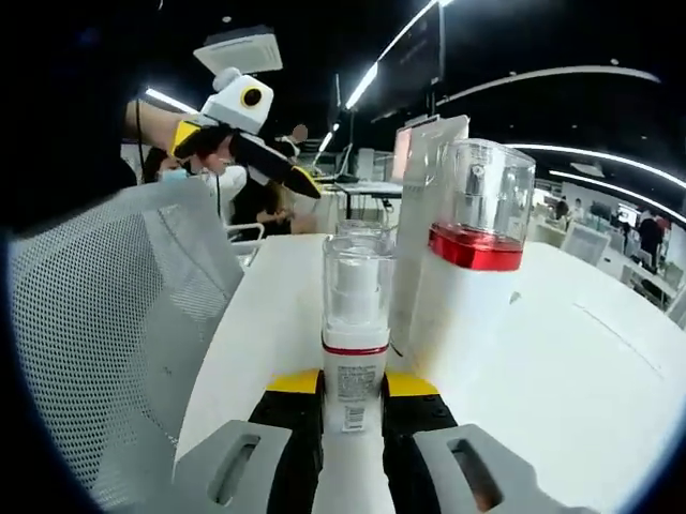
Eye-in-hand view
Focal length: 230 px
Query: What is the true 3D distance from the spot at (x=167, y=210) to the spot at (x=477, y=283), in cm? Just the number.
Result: 33.2
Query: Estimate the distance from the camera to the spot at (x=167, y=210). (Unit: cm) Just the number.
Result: 21.0
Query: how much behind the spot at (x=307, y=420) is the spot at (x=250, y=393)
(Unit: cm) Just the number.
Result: 7.6
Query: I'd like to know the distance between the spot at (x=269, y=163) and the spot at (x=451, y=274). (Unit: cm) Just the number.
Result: 23.5
